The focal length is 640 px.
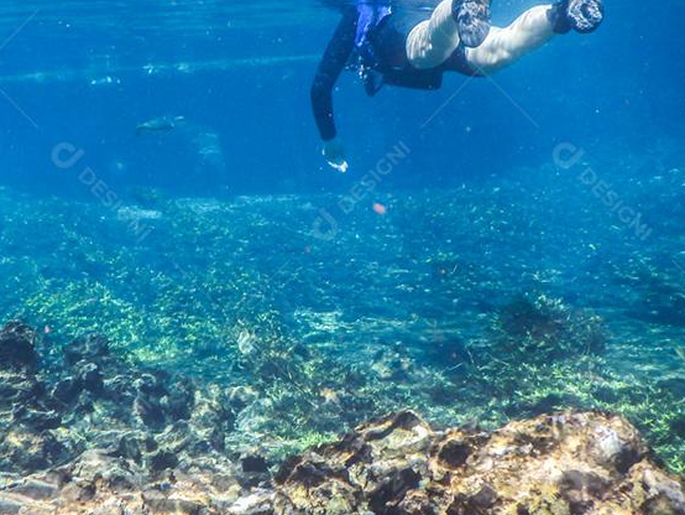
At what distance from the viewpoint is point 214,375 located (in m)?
13.2

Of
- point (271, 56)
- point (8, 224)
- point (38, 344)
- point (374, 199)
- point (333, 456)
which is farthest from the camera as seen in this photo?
point (271, 56)

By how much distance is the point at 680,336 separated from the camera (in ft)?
51.8

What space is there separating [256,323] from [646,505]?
37.8 feet

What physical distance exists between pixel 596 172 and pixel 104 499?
147ft

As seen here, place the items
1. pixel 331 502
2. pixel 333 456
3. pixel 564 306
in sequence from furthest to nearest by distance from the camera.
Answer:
1. pixel 564 306
2. pixel 333 456
3. pixel 331 502

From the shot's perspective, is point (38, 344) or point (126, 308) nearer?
point (38, 344)

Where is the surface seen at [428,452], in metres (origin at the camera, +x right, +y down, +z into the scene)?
(0.70, 1.68, 5.57)

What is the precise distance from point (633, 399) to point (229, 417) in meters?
6.68

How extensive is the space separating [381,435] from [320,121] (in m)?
6.21

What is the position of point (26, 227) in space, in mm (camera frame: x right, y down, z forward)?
(-15728, -1544, 30075)

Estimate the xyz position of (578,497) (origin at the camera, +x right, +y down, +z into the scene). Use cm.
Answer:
(156, 164, 456)

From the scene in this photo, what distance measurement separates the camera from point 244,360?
13067 mm

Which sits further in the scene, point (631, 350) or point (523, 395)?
point (631, 350)

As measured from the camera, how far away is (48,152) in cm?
5918

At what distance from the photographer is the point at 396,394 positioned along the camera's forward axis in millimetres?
12333

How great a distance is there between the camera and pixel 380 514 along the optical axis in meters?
5.19

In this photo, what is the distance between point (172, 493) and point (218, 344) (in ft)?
27.2

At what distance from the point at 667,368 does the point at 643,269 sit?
921cm

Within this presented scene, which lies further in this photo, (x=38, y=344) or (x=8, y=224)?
(x=8, y=224)

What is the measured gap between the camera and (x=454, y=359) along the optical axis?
14.1 m

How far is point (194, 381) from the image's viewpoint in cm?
1250

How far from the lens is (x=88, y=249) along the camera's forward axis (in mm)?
26503
